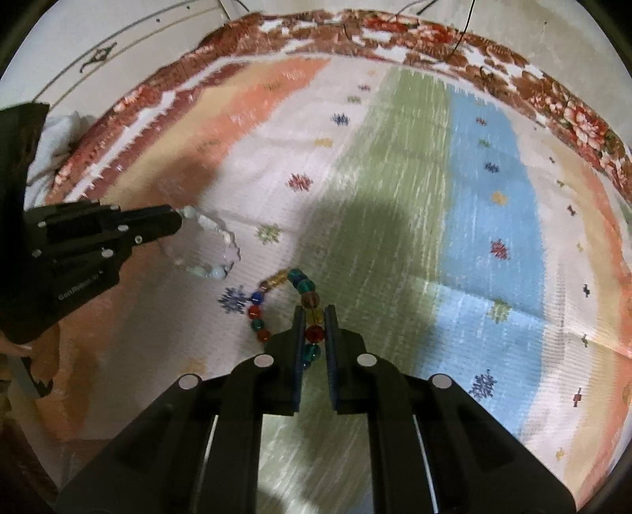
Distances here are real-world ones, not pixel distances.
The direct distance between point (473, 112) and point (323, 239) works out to 33.6 cm.
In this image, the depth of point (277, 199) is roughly 20.4 cm.
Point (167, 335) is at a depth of 15.1 cm.
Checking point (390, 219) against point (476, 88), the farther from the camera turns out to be point (476, 88).
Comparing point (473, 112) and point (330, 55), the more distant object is point (330, 55).
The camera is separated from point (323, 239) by 18.4 cm.
